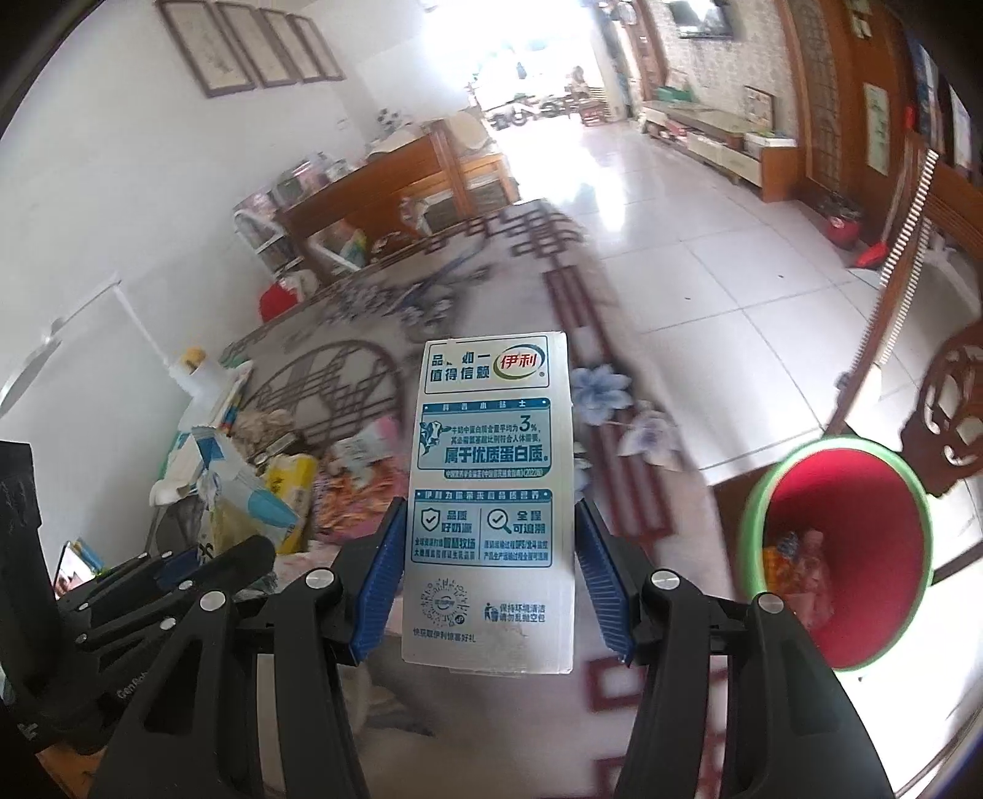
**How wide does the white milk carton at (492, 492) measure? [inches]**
~2.0 inches

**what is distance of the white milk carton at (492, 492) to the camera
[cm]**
~10.9 centimetres

